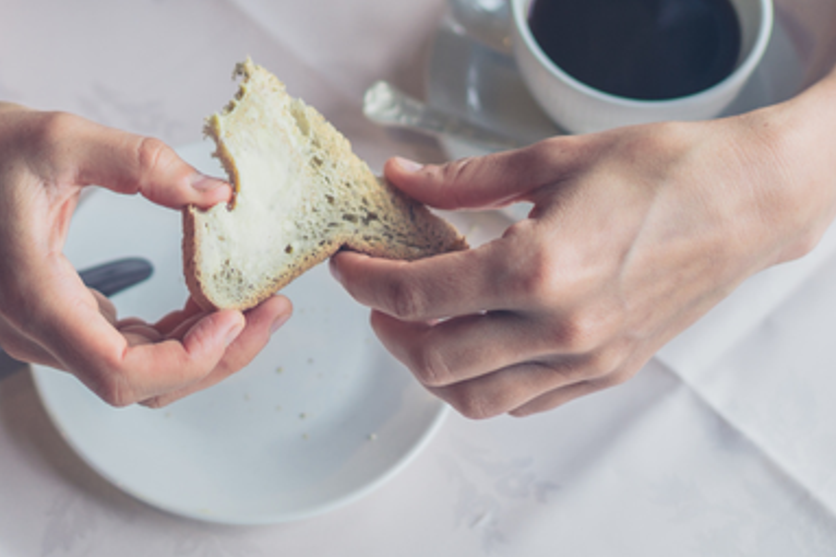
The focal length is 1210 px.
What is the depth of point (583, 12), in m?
0.433
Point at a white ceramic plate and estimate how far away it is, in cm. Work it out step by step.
Location: (249, 416)
Edge pixels: (66, 250), (398, 468)
Size in pixels = √((398 - 66)² + (468 - 250)²) = 397 px
Real size ≈ 12.7 cm
Distance = focal length · real size / size in pixels = 1210 · 12.7 / 397 = 38.7 cm
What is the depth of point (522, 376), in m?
0.357
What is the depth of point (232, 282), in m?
0.361
